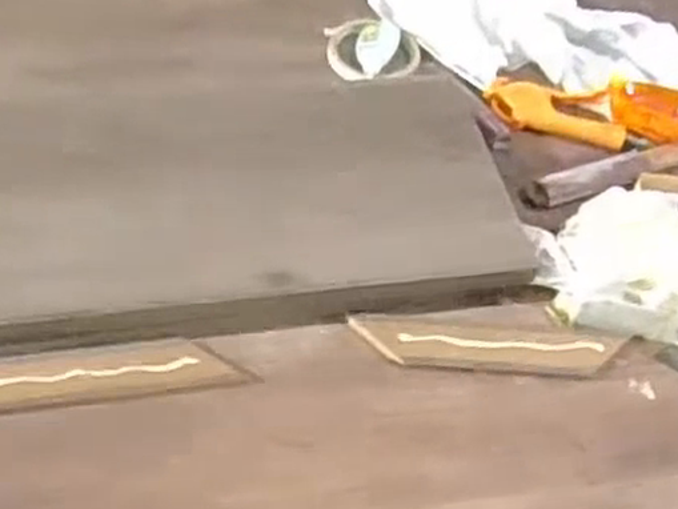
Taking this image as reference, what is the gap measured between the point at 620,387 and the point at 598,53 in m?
0.409

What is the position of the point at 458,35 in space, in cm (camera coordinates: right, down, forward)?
(11.7, -21.3, 97.1)

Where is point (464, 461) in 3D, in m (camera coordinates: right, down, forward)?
(0.089, 0.148, 0.672)

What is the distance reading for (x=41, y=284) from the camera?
0.683 m

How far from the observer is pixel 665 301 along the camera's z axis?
75.1cm

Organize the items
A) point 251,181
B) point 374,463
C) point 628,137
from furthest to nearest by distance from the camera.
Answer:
point 628,137
point 251,181
point 374,463

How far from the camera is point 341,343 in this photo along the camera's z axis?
0.731 meters

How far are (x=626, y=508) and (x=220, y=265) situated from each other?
341mm

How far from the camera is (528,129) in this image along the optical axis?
915 millimetres

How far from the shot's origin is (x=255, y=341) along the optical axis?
730 mm

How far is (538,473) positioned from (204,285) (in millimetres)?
278

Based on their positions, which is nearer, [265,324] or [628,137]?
[265,324]

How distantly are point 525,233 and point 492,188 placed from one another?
0.149ft

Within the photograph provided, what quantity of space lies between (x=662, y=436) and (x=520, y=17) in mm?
447

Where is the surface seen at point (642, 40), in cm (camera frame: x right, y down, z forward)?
(30.1, -21.0, 98.7)

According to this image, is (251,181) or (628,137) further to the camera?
(628,137)

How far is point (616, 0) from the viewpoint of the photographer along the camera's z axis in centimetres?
108.4

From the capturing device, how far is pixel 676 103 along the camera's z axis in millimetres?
895

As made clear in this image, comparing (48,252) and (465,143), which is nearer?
(48,252)

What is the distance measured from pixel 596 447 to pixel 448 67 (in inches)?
16.81

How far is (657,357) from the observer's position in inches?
30.33

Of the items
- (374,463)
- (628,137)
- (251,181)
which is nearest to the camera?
(374,463)

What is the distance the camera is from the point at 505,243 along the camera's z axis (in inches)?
29.54
